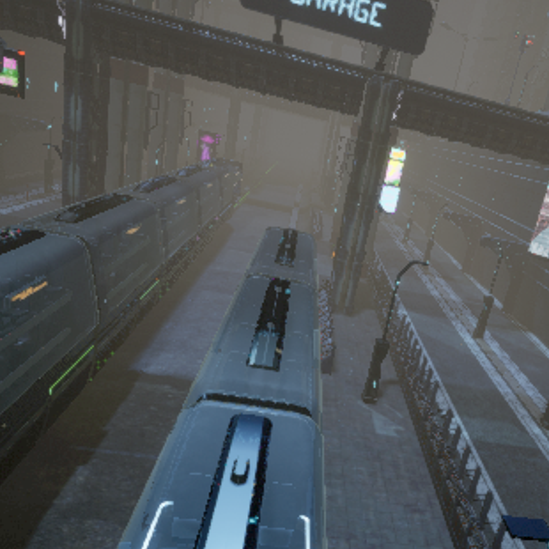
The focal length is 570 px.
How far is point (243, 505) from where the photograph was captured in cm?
617

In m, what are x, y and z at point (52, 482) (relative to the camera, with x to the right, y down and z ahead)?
(-5.87, 5.70, 16.14)

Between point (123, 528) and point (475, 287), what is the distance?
3640 cm

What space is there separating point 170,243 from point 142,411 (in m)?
11.0

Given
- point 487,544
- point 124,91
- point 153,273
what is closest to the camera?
point 487,544

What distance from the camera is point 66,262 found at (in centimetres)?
1845

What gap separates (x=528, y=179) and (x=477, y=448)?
27803 mm

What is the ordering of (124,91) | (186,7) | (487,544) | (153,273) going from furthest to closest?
(186,7)
(124,91)
(153,273)
(487,544)

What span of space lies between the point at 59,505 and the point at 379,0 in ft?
72.4

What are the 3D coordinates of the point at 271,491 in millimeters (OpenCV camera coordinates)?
(-41, 3199, 8160)

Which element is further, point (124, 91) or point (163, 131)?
point (163, 131)

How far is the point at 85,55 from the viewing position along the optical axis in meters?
29.1

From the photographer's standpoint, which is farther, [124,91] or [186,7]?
[186,7]

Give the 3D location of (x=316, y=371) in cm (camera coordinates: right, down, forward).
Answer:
(174, 398, 2308)

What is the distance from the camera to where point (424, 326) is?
31669 mm

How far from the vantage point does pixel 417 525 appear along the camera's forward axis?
14.0 meters

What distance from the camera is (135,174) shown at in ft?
131

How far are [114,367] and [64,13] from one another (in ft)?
52.3

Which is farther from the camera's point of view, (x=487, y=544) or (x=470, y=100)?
(x=470, y=100)

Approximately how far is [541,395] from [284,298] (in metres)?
16.4

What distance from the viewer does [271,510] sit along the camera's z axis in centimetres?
816

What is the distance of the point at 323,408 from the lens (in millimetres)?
20051

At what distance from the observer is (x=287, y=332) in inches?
638
